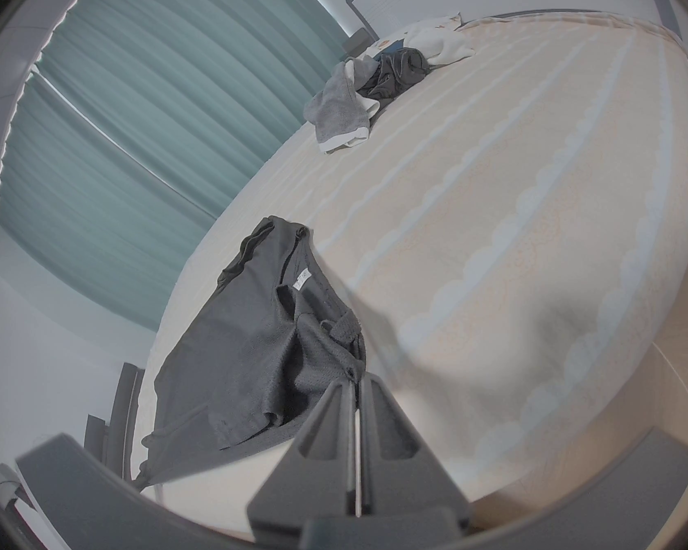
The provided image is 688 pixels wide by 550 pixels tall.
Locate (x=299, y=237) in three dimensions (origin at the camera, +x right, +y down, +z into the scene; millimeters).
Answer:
(-55, -46, 257)

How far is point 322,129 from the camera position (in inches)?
14.87

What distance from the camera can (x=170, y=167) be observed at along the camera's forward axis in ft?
3.71

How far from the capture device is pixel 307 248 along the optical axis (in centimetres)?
23.8

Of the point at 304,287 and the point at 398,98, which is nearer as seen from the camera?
the point at 304,287

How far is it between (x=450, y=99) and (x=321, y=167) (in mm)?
260

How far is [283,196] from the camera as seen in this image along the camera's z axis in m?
0.45

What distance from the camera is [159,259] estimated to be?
1512mm

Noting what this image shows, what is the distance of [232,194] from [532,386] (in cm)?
178.4

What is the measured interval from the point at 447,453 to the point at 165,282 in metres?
2.36

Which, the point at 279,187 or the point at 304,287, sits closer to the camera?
the point at 304,287

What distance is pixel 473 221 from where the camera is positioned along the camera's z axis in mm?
133

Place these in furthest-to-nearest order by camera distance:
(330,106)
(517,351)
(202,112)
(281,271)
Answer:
(202,112)
(330,106)
(281,271)
(517,351)

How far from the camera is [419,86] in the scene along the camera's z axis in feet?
1.09

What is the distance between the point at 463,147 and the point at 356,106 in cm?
25.9

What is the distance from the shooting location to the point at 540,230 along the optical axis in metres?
0.10

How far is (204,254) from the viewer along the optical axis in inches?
31.63

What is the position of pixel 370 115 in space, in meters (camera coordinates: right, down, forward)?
(0.050, -0.310, 0.347)

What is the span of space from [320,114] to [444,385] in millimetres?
471

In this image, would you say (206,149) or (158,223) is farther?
(158,223)

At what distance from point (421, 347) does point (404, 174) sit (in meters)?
0.18

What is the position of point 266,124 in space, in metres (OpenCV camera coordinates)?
(-0.539, -1.023, 1.211)

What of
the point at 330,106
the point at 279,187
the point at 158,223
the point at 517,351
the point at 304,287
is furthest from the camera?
the point at 158,223
